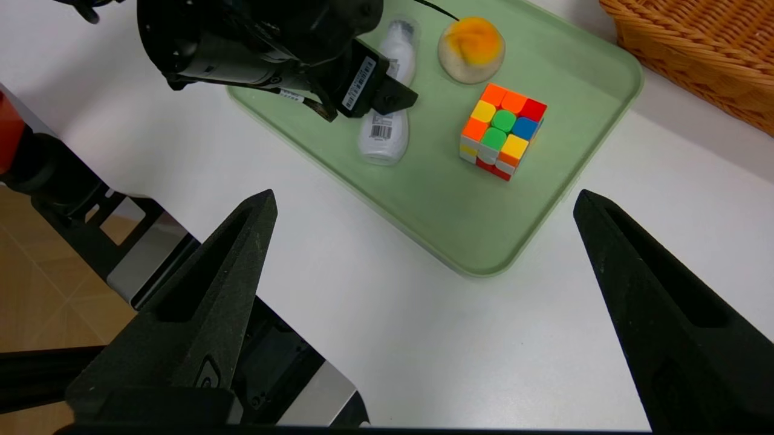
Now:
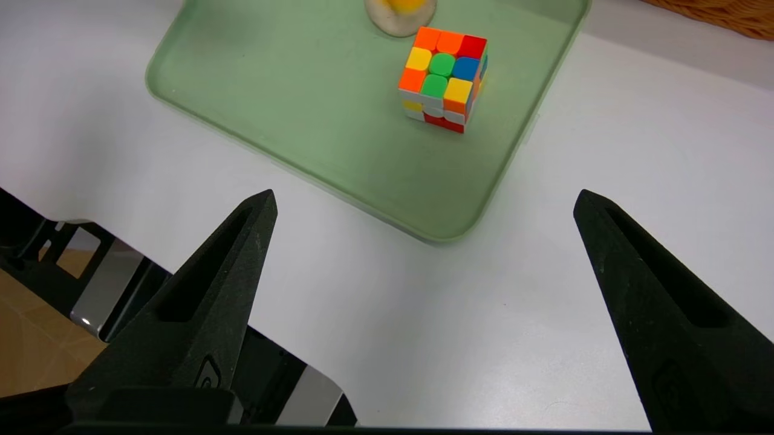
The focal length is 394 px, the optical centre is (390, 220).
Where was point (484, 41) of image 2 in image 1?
[544, 107]
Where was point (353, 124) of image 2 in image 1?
[409, 154]
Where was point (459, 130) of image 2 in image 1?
[506, 178]
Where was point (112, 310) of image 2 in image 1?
[147, 281]
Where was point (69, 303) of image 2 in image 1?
[107, 267]
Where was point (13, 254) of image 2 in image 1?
[63, 211]
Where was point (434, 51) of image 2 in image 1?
[498, 107]
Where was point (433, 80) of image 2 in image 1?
[493, 133]
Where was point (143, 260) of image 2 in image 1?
[185, 236]
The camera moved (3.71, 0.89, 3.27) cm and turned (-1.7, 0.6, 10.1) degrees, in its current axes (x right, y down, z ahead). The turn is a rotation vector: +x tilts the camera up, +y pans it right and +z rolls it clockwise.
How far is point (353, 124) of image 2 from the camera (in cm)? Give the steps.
Match in image 1: (409, 154)
Lens distortion: small
With the camera's turn undone = (409, 154) rotated by (1.7, -0.6, -10.1) degrees = (392, 140)
Shift in x = 392 − 353 = 39 px
Pixels from centre = 392 − 390 = 2 px
Depth = (focal length × move right − pixels from centre × move ahead) ÷ shift = (394 × 3.71 − 2 × 3.27) ÷ 39 = (1461.74 − 6.54) ÷ 39 = 1455.2 ÷ 39 = 37.3 cm
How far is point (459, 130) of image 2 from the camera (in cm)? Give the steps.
Match in image 1: (506, 178)
Lens distortion: small
With the camera's turn undone = (506, 178) rotated by (1.7, -0.6, -10.1) degrees = (492, 147)
Shift in x = 492 − 459 = 33 px
Pixels from centre = 492 − 390 = 102 px
Depth = (focal length × move right − pixels from centre × move ahead) ÷ shift = (394 × 3.71 − 102 × 3.27) ÷ 33 = (1461.74 − 333.54) ÷ 33 = 1128.2 ÷ 33 = 34.2 cm
